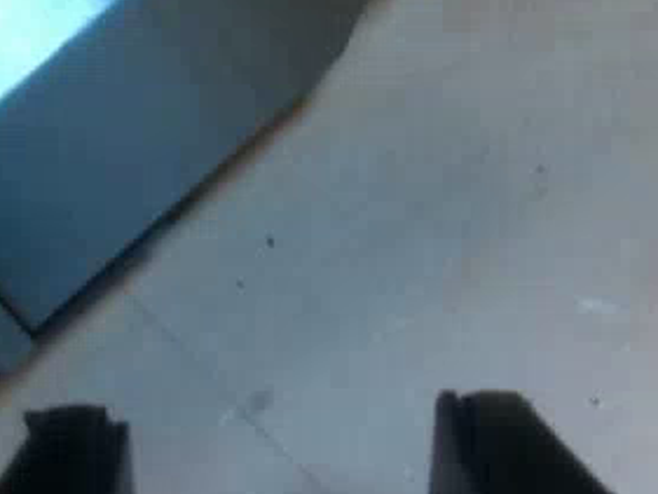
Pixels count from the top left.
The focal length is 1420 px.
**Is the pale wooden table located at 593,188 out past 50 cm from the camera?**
no

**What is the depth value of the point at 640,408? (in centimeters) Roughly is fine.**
approx. 19 cm

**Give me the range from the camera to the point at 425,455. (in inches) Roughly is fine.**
approx. 7 in

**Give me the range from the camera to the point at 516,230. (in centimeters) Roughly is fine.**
approx. 20 cm

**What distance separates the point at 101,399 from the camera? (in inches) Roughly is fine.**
approx. 8 in

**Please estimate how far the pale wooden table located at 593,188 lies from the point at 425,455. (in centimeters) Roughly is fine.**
approx. 5 cm

